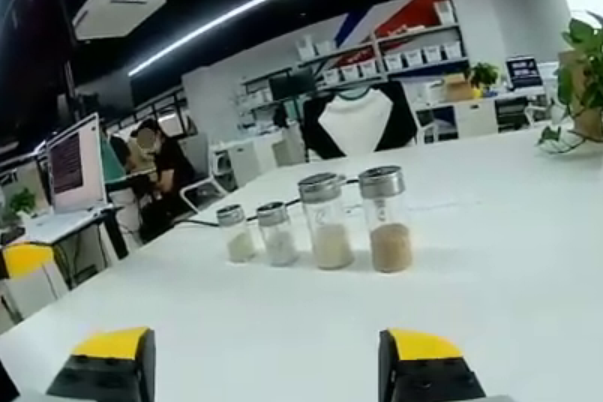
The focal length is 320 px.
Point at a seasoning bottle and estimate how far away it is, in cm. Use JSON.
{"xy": [321, 198], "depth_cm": 38.8}
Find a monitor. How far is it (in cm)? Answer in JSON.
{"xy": [75, 162], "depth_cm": 78.5}
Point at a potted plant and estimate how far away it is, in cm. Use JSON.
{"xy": [485, 72], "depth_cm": 232.1}
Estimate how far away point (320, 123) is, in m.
1.31
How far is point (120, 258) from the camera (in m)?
0.85
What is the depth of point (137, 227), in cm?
215.6
